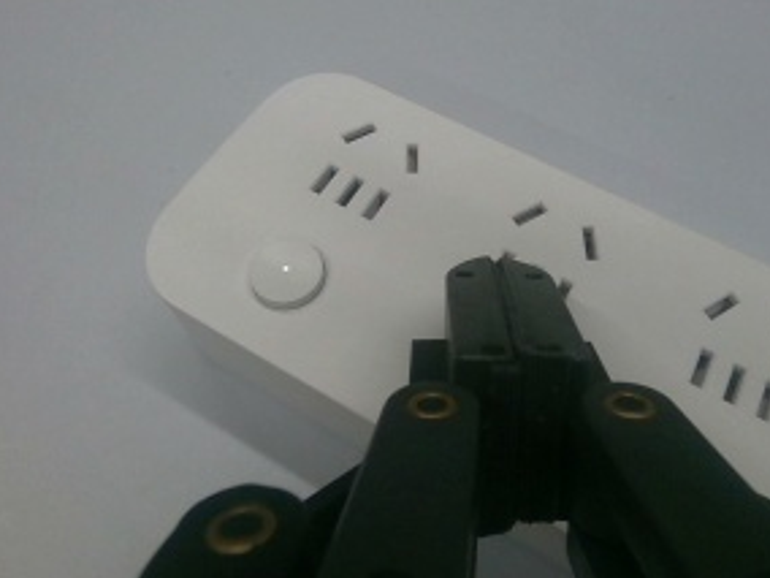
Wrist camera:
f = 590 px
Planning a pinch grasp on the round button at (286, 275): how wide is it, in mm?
about 15 millimeters
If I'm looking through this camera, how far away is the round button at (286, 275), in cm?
about 11.4 centimeters
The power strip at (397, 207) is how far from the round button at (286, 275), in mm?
about 27 millimeters
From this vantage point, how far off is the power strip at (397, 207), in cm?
about 12.4 centimeters
